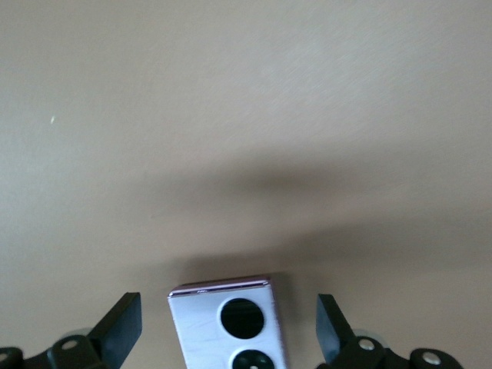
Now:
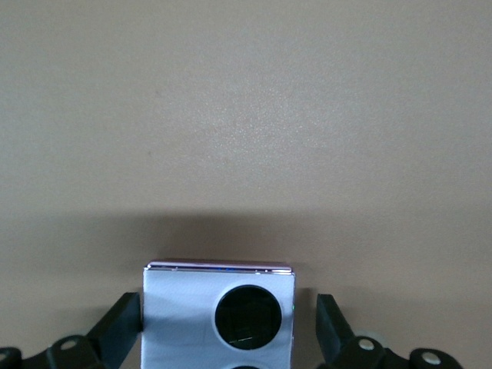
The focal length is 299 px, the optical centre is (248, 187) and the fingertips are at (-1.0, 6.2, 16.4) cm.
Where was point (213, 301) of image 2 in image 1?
[217, 311]
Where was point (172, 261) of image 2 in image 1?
[185, 288]
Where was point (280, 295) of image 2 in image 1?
[260, 302]
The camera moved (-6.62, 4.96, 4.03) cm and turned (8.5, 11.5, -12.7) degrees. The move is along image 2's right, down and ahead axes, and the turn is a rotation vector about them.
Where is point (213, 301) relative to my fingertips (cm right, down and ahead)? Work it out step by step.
Match in image 1: (217, 311)
Lens distortion: small
Without the rotation = (217, 311) rotated by (-8.5, -11.5, 12.7) degrees = (113, 357)
Disparity in x = 113 - 213 = -100 px
Pixels from centre = 113 - 248 = -135 px
Depth = (focal length * move right - pixels from centre * move ahead) / disparity = (299 * (-6.62) - (-135) * 4.03) / (-100) = (-1979.38 - (-544.05)) / (-100) = -1435.33 / (-100) = 14.4 cm
Right of the camera = (x - centre x) * depth / focal length = (213 - 248) * 14.4 / 299 = -1.7 cm
Down from the camera = (y - centre y) * depth / focal length = (301 - 187) * 14.4 / 299 = 5.5 cm
Offset = (right, down, depth) - fingertips = (-1.7, 5.5, 14.4) - (-1.0, 6.2, 16.4) = (-0.7, -0.7, -2.0) cm
Would closing now pinch that exact spot? yes
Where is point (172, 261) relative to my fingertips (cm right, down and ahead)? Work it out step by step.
Match in image 1: (185, 288)
Lens distortion: small
Without the rotation = (185, 288) rotated by (-8.5, -11.5, 12.7) degrees = (83, 324)
Disparity in x = 83 - 172 = -89 px
Pixels from centre = 83 - 248 = -165 px
Depth = (focal length * move right - pixels from centre * move ahead) / disparity = (299 * (-6.62) - (-165) * 4.03) / (-89) = (-1979.38 - (-664.95)) / (-89) = -1314.43 / (-89) = 14.8 cm
Right of the camera = (x - centre x) * depth / focal length = (172 - 248) * 14.8 / 299 = -3.8 cm
Down from the camera = (y - centre y) * depth / focal length = (261 - 187) * 14.8 / 299 = 3.7 cm
Offset = (right, down, depth) - fingertips = (-3.8, 3.7, 14.8) - (-1.0, 6.2, 16.4) = (-2.8, -2.5, -1.6) cm
Would closing now pinch that exact spot? no
